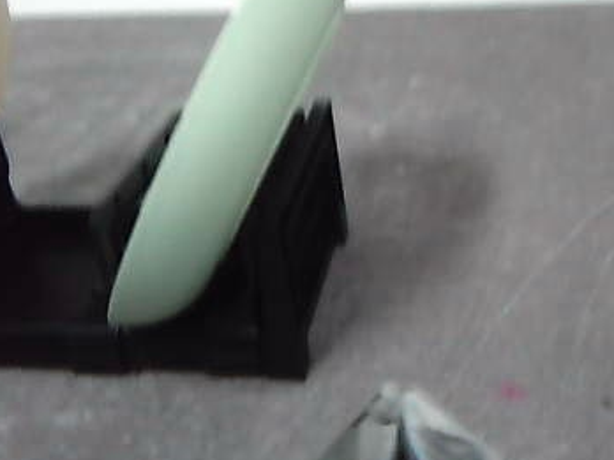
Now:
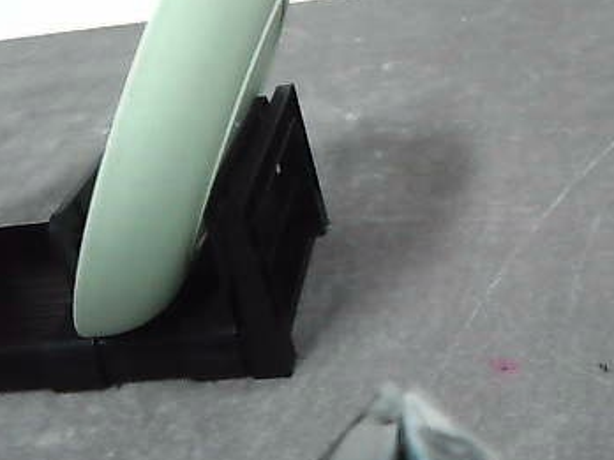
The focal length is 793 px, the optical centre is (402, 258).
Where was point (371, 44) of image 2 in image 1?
[400, 59]
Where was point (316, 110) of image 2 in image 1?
[345, 120]
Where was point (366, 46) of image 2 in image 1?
[395, 60]
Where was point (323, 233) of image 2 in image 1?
[343, 243]
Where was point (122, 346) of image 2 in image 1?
[145, 336]
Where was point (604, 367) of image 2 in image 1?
[607, 402]
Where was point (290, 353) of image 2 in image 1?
[305, 357]
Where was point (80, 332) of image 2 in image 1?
[111, 322]
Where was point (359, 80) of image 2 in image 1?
[386, 94]
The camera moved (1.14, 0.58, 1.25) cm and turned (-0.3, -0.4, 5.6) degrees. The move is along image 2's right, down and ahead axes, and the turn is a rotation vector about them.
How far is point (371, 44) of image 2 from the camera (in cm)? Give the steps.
Same point in image 1: (400, 59)
Lens distortion: small
With the camera's turn undone = (400, 59) rotated by (0.3, 0.4, -5.6) degrees = (386, 55)
Shift in x = 386 − 371 = 15 px
Pixels from centre = 386 − 402 = -16 px
Depth = (focal length × move right − pixels from centre × move ahead) / shift = (793 × 1.14 − (-16) × 1.25) / 15 = (904.02 − (-20)) / 15 = 924.02 / 15 = 61.6 cm
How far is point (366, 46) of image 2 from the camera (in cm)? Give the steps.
Same point in image 1: (395, 60)
Lens distortion: small
With the camera's turn undone = (395, 60) rotated by (0.3, 0.4, -5.6) degrees = (381, 57)
Shift in x = 381 − 366 = 15 px
Pixels from centre = 381 − 402 = -21 px
Depth = (focal length × move right − pixels from centre × move ahead) / shift = (793 × 1.14 − (-21) × 1.25) / 15 = (904.02 − (-26.25)) / 15 = 930.27 / 15 = 62.0 cm
